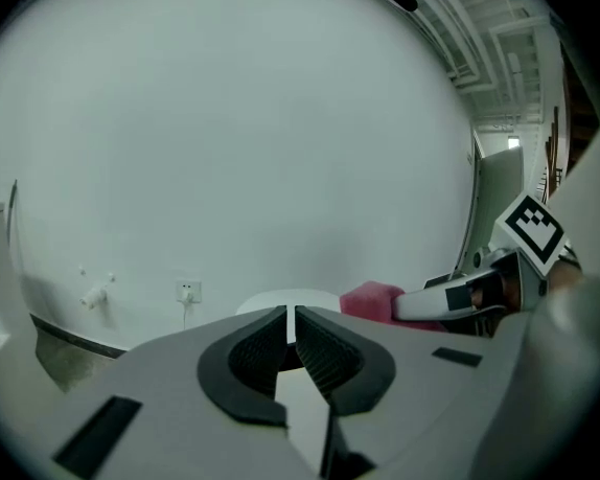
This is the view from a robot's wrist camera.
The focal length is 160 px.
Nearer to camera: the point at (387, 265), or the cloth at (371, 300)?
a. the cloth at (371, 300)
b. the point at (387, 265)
a
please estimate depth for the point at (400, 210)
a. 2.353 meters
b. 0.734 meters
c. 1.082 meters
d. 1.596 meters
b
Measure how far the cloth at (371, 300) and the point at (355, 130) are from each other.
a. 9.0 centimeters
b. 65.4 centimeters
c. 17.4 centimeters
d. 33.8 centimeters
b
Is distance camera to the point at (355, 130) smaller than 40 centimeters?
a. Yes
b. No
b
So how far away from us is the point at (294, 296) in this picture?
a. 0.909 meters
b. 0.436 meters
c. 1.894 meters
b
